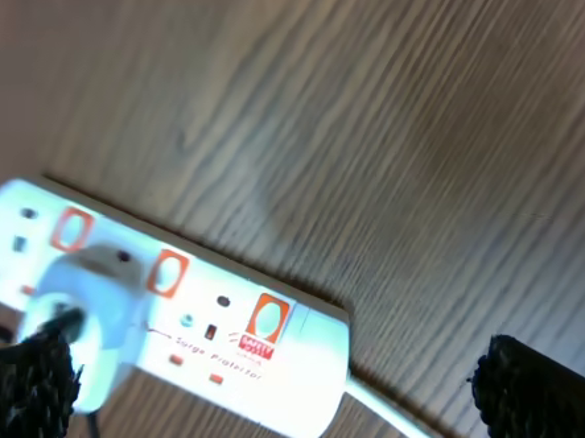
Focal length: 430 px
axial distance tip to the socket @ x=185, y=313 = 95 mm.
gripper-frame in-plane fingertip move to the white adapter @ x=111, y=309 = 75 mm left and 47 mm down.
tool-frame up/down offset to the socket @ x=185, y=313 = 67 mm down.
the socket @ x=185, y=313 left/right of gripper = Left.
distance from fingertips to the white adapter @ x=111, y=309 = 115 mm.
